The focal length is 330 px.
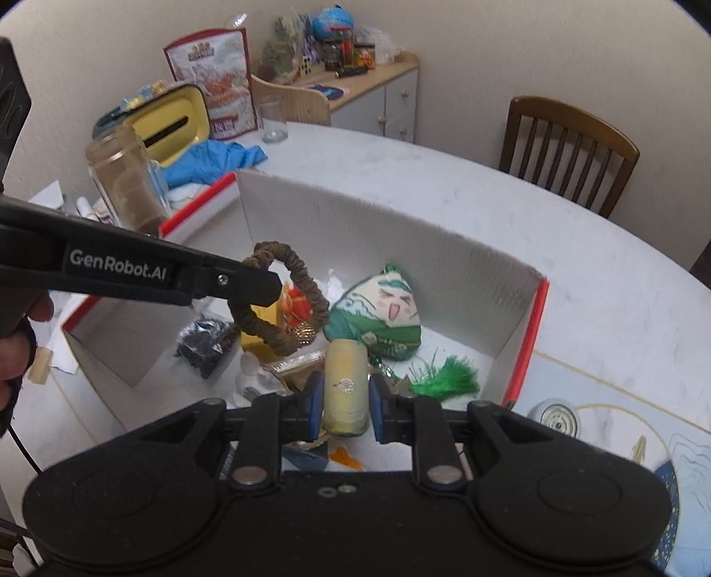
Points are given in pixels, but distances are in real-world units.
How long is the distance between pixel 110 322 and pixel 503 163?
1.088 meters

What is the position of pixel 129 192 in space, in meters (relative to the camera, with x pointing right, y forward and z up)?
(-0.216, 0.262, 0.110)

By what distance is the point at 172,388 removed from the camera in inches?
10.18

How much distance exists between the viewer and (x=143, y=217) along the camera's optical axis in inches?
11.36

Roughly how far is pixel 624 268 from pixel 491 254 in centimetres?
31.3

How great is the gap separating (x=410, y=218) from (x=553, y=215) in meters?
0.312

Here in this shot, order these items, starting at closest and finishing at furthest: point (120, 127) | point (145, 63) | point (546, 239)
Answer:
point (120, 127) → point (546, 239) → point (145, 63)

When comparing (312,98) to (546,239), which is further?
(312,98)

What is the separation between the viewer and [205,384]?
0.262 m

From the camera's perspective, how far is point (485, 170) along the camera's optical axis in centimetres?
46.2

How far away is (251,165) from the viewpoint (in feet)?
1.528

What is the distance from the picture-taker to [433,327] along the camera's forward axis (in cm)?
28.5

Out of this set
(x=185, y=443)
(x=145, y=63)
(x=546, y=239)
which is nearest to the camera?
(x=185, y=443)

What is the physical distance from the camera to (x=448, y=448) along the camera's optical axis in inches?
2.61

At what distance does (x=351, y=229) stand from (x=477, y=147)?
1012mm

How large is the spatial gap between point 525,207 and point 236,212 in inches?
14.82

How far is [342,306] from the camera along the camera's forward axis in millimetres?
242

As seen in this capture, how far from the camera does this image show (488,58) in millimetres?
753

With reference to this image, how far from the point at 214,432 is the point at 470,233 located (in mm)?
366

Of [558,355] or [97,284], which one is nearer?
[97,284]

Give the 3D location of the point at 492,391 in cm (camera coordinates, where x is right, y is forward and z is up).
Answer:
(9.5, 20.0, -5.8)

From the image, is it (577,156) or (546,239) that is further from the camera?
(577,156)

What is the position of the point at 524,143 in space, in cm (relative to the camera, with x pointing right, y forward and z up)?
(56.0, 85.8, 51.1)
